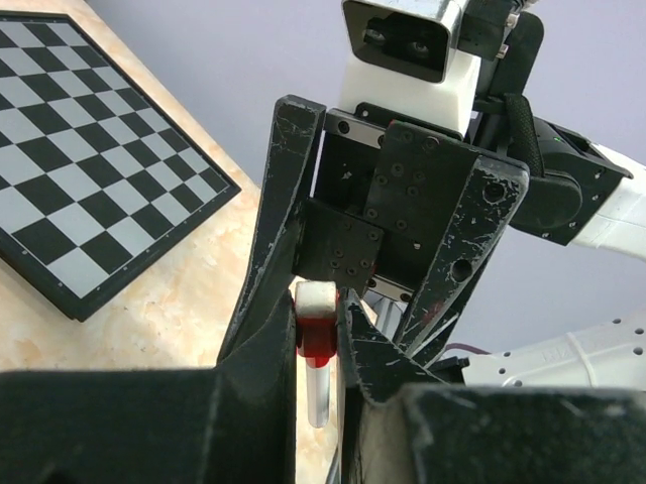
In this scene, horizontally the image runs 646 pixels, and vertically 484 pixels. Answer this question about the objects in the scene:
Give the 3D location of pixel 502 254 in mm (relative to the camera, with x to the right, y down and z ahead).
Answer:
(287, 20, 698)

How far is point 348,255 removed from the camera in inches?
8.52

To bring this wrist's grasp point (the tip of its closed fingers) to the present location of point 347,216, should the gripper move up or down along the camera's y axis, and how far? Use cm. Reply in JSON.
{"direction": "up", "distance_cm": 3.1}

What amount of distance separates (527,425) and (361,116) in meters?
0.18

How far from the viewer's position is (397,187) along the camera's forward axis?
0.19m

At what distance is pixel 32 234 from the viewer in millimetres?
345

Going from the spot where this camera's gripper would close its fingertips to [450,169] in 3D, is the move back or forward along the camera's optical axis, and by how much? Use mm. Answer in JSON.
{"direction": "forward", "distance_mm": 30}

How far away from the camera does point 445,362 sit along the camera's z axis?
17.82 inches

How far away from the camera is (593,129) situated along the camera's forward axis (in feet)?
1.97

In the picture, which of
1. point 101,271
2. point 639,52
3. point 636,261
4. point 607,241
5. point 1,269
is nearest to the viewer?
point 607,241

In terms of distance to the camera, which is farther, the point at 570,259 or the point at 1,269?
the point at 570,259

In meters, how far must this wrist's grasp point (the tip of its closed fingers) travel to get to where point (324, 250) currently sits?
0.07

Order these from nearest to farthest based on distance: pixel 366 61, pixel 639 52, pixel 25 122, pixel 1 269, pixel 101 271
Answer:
pixel 366 61 < pixel 1 269 < pixel 101 271 < pixel 25 122 < pixel 639 52

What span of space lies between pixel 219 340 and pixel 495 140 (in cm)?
32.8

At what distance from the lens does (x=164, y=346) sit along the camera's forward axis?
1.300 feet

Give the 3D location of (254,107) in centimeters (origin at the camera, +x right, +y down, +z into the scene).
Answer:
(-11.1, -22.0, 71.1)

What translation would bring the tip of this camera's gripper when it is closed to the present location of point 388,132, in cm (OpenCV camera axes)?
(2.8, -6.5, 3.3)

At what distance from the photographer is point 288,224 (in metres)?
0.19

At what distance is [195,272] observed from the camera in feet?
1.57

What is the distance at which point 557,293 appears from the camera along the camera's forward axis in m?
0.70

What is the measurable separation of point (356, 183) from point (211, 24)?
0.59m

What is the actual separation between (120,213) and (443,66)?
0.36m

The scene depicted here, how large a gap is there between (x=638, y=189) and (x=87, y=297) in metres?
0.40

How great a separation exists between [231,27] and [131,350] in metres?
0.52

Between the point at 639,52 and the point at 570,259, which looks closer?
the point at 639,52

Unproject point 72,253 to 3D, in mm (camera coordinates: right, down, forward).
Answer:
(-209, 10, 361)

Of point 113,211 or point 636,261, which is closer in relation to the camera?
point 113,211
